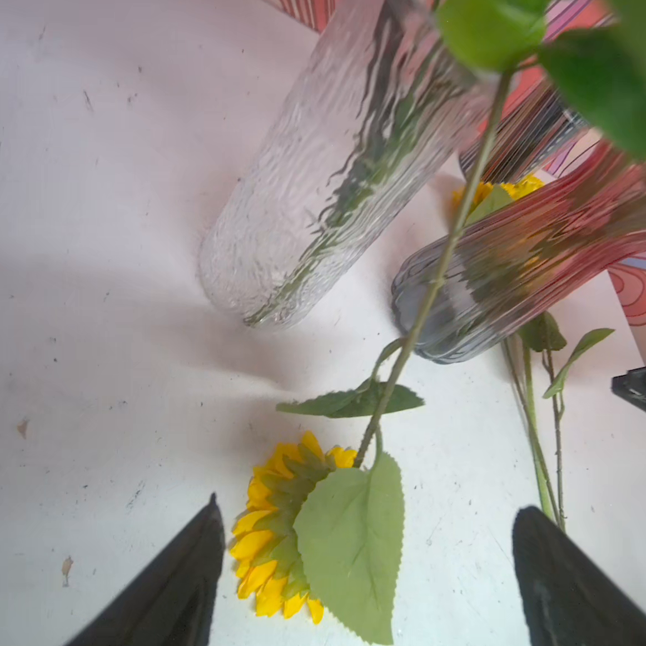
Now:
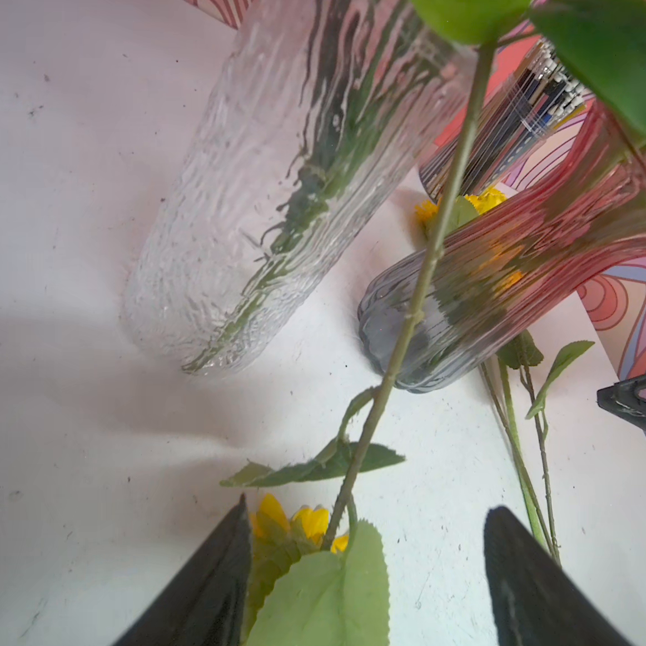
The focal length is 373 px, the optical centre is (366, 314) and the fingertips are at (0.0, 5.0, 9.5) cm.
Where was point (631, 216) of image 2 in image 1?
[645, 211]
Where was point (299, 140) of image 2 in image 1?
[356, 140]
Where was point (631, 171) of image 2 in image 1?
[645, 171]
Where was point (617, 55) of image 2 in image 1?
[602, 85]
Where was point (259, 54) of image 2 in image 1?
[330, 72]
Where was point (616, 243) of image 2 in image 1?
[632, 235]
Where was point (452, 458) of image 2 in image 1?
[469, 426]
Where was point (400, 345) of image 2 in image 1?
[424, 306]
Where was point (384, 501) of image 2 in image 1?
[405, 452]
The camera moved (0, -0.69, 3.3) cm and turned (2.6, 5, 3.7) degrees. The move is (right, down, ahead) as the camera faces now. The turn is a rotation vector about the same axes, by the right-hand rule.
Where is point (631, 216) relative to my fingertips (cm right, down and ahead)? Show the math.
Match in image 1: (645, 211)
Lens distortion: small
With the camera's turn undone = (645, 211) rotated by (-2.6, -5, -3.7) degrees = (588, 219)
Shift in x = 588 - 631 = -43 px
Pixels from centre = 588 - 366 = 222 px
Depth = (focal length * move right - pixels from centre * move ahead) / shift = (373 * 0 - 222 * 3.3) / (-43) = (0 - 732.6) / (-43) = -732.6 / (-43) = 17.0 cm
Right of the camera: about 12.1 cm
Down from the camera: about -4.2 cm
From the fingertips = (right, down, depth) - fingertips = (12.1, -4.2, 17.0) - (0.0, 5.0, 9.5) = (12.1, -9.2, 7.5) cm
Would closing now pinch that exact spot? no
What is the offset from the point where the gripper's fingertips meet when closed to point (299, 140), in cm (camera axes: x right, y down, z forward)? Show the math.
Match in image 1: (356, 140)
Lens distortion: small, but non-square pixels can throw off triangulation
Depth by eye: about 11.1 cm
Right of the camera: about -2.0 cm
Down from the camera: about -4.8 cm
From the fingertips = (right, down, depth) - fingertips = (-2.0, -4.8, 11.1) - (0.0, 5.0, 9.5) = (-2.0, -9.8, 1.6) cm
Would closing now pinch that exact spot? no
